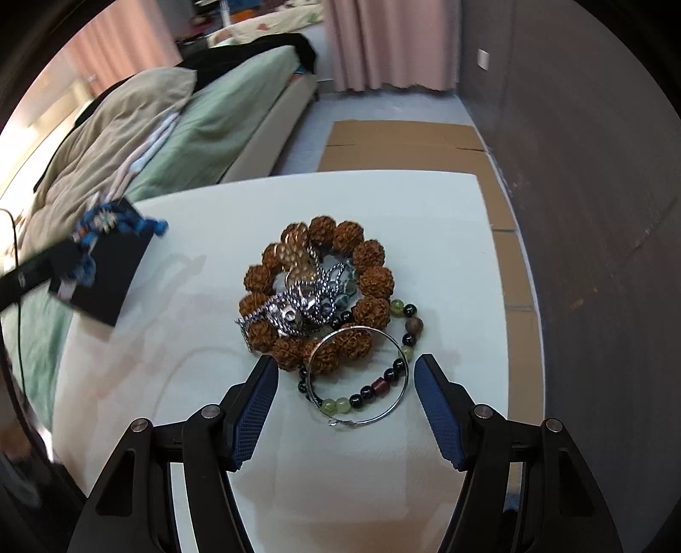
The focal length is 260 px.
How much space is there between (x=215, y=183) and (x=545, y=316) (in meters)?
0.863

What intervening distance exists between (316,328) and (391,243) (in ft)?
0.251

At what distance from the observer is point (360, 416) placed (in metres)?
0.127

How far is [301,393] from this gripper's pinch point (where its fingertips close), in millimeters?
33

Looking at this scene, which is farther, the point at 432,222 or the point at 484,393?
the point at 432,222

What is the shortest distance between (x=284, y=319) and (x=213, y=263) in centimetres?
10.1

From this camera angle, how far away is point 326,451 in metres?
0.121

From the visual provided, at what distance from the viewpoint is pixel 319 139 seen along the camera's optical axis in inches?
40.23

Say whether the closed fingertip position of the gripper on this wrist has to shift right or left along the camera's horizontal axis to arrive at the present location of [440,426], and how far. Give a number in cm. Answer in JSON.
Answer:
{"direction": "right", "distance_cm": 3.3}

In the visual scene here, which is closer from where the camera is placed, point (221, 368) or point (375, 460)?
point (375, 460)

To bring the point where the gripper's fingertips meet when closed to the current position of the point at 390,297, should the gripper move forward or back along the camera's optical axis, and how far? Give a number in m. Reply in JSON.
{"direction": "forward", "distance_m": 0.024}

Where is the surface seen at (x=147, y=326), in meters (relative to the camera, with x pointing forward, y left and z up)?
(0.174, 0.165, -0.029)

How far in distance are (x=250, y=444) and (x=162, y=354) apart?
0.135 meters

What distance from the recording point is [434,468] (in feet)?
0.349

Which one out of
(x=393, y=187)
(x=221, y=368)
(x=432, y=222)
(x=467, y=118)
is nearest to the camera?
(x=221, y=368)

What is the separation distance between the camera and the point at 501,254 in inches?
25.36

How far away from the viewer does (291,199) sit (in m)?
0.207

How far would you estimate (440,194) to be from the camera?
0.184 metres

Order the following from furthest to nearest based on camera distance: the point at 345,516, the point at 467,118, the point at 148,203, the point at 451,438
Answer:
1. the point at 467,118
2. the point at 148,203
3. the point at 345,516
4. the point at 451,438

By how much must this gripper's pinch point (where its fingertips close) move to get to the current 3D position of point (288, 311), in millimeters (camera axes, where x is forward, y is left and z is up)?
(5, 30, 27)

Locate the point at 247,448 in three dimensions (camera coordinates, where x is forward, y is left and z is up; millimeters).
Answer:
(75, 33, -54)

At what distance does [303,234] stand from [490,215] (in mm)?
768

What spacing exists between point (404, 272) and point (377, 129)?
111.1 cm

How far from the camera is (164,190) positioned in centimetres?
36.3

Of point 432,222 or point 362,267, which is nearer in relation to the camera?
point 362,267

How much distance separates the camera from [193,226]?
21.7 centimetres

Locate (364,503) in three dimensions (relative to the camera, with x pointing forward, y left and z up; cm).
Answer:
(10.4, -1.1, -11.0)
